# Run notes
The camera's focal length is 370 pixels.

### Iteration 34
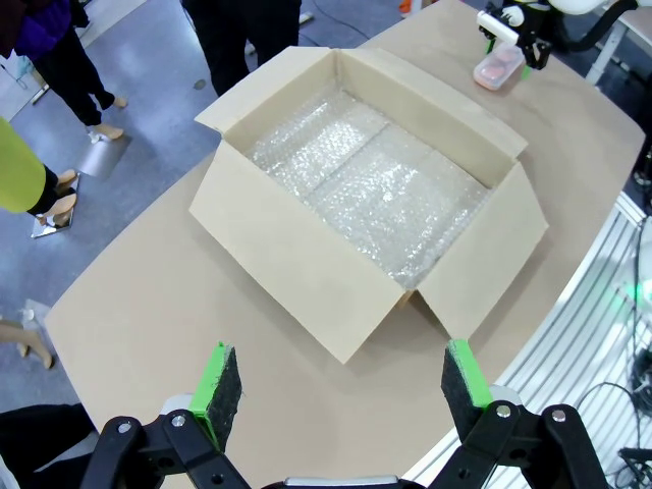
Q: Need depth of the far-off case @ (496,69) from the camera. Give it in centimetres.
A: 64.0 cm

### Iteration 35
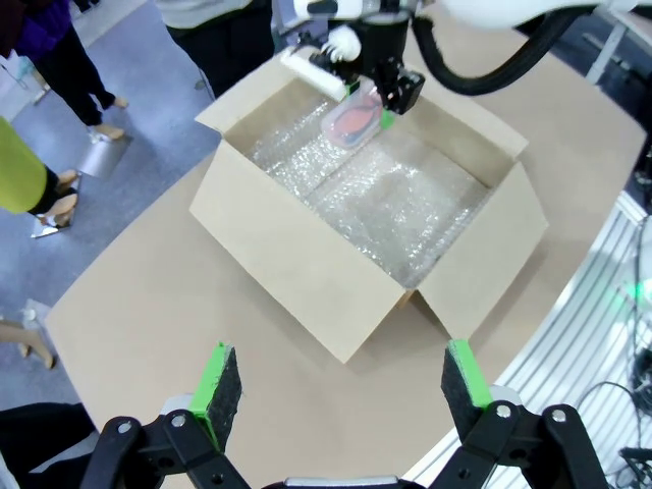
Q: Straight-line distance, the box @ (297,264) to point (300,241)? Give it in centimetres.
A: 3.2 cm
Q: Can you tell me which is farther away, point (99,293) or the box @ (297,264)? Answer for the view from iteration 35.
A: point (99,293)
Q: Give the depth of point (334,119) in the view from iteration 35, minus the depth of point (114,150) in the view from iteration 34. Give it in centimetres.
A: -135.1 cm
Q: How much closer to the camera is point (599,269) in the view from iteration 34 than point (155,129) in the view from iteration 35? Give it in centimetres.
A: 120.2 cm
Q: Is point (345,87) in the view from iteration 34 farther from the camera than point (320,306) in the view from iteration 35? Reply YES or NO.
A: YES
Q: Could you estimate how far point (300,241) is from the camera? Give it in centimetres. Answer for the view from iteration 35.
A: 47.1 cm
